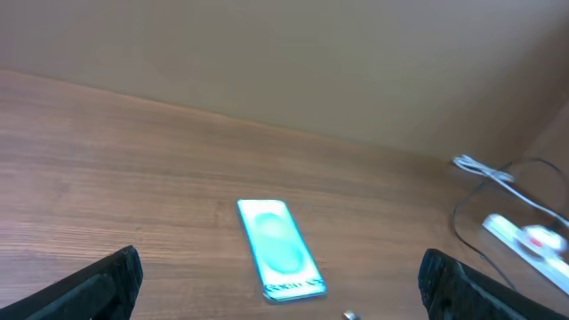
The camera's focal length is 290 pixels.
1. How far are the pincers' tips from the phone at (289, 274)?
approximately 23.0 centimetres
